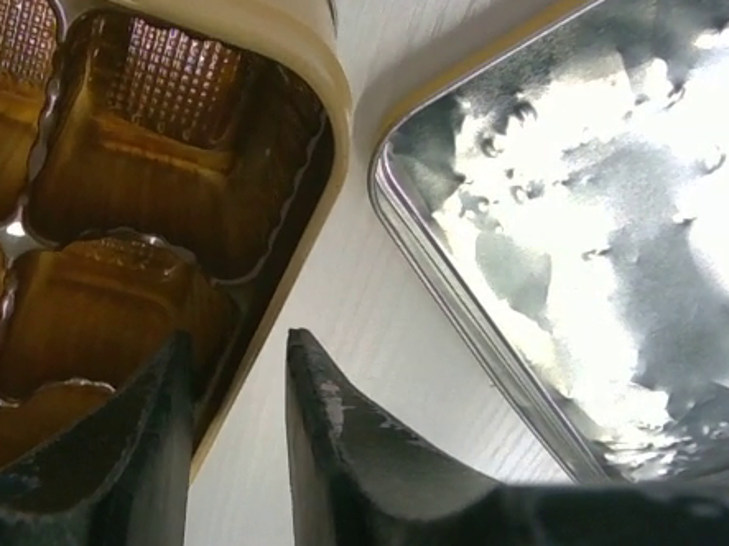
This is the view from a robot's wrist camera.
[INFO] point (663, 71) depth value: 164 millimeters
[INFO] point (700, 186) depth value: 182 millimeters
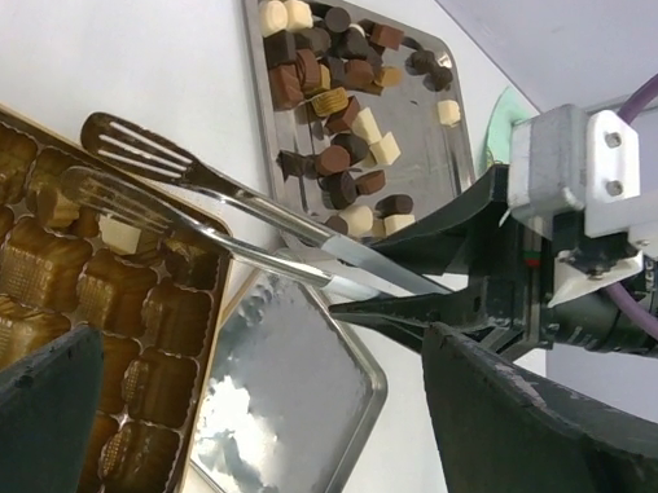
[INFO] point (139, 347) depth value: 324 millimeters
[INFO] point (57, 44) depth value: 348 millimeters
